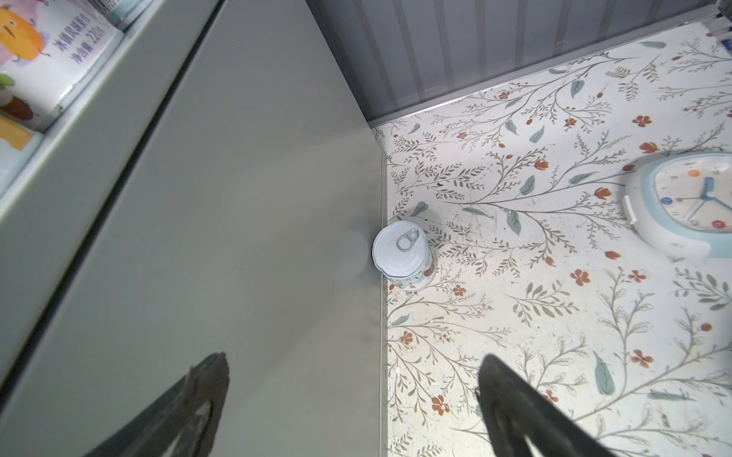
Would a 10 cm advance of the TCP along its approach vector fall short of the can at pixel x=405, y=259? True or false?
true
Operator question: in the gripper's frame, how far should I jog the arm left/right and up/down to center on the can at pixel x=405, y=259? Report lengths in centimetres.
right by 7.0 cm; down by 9.7 cm
